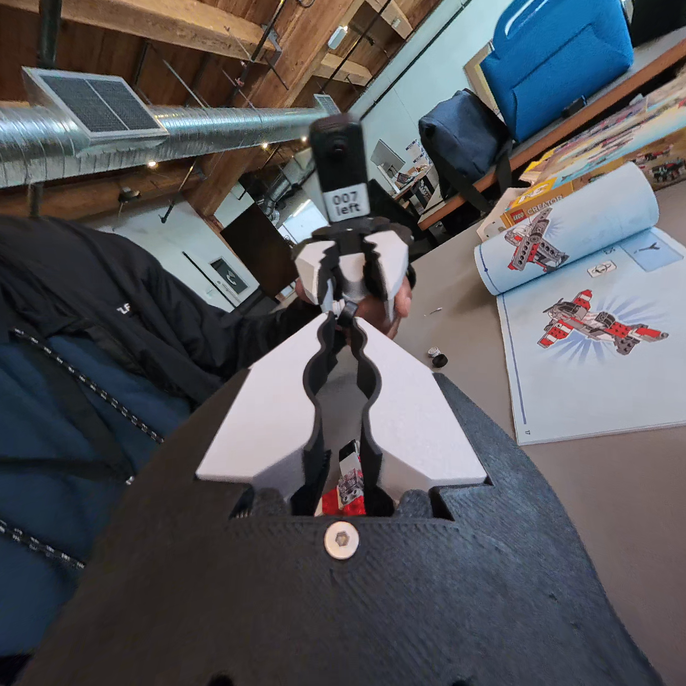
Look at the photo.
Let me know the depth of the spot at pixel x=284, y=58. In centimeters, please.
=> 395.5 centimeters
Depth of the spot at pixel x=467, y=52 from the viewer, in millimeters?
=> 4954 millimeters
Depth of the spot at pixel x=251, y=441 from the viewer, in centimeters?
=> 7.2 centimeters
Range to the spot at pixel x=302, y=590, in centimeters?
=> 4.5 centimeters
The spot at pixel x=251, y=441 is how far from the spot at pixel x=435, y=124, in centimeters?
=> 111.6 centimeters
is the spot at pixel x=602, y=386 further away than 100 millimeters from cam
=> Yes
